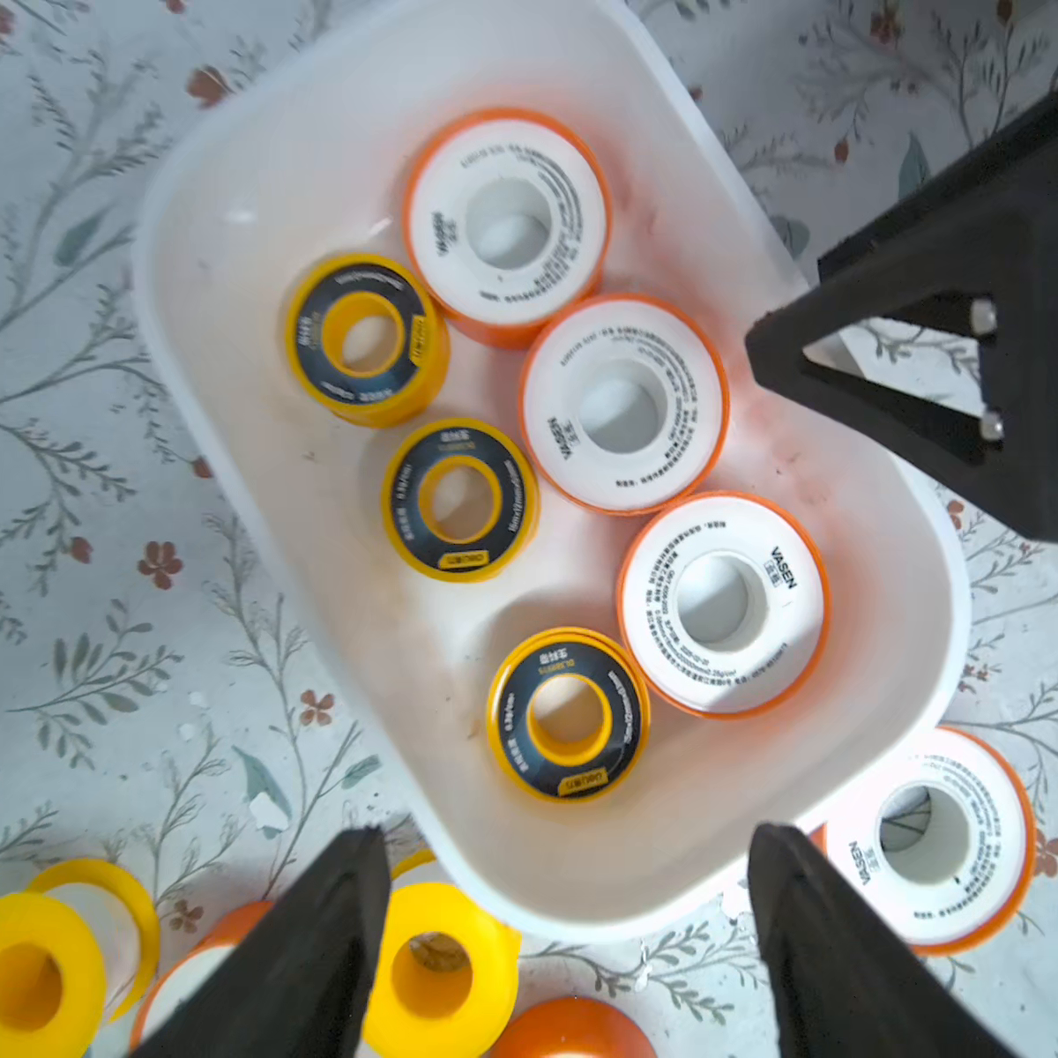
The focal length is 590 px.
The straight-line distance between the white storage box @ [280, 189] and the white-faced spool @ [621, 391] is 12.7 cm.
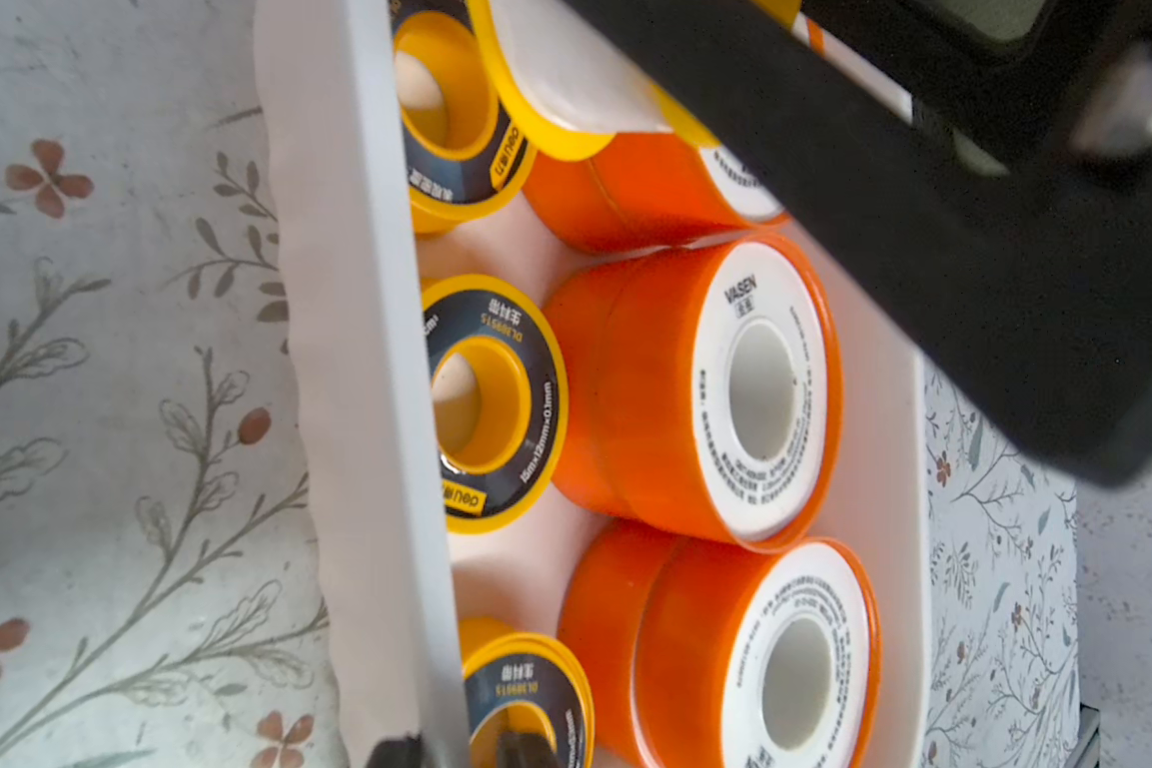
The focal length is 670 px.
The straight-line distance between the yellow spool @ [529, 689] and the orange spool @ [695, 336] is 8.2 cm.
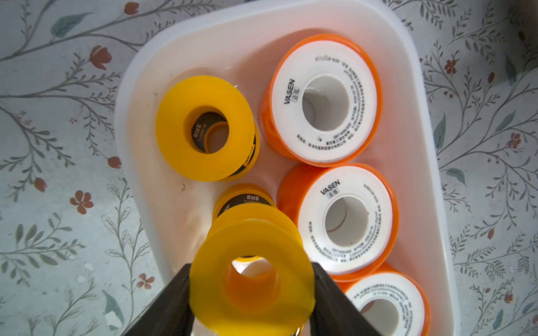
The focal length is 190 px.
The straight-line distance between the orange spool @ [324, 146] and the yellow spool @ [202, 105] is 7.8 cm.
